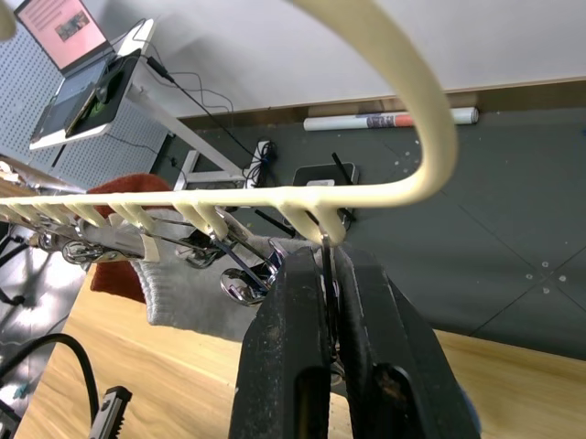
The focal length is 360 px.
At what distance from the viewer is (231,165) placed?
143.8 centimetres

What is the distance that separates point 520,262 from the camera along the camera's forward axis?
901 millimetres

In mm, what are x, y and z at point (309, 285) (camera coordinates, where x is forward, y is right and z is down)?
(73, 3, 14)

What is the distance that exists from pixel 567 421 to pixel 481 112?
1079 millimetres

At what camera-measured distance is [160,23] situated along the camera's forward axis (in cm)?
120.2

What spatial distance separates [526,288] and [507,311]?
0.236 feet

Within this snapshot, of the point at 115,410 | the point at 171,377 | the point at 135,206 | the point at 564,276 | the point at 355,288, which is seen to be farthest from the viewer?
the point at 564,276

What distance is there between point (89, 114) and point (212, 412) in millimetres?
1014

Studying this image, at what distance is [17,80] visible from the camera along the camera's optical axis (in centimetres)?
137.6

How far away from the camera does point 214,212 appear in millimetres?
102

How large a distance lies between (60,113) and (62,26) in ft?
0.95

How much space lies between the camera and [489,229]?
964 millimetres

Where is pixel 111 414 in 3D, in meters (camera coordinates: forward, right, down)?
(0.199, -0.103, 0.110)

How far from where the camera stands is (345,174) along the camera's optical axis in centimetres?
115.0

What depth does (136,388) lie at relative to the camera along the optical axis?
0.45 meters

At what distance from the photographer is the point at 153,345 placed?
47.0cm

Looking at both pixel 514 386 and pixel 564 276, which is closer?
pixel 514 386

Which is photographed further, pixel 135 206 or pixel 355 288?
pixel 135 206

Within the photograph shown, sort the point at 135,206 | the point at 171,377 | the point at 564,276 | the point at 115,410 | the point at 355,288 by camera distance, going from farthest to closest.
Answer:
the point at 564,276 > the point at 171,377 > the point at 115,410 > the point at 135,206 > the point at 355,288

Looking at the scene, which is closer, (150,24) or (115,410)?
(115,410)

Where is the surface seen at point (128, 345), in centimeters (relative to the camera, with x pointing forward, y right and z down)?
(49.5, -23.1, 17.6)

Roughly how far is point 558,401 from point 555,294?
2.506 ft

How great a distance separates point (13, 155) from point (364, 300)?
5.784ft
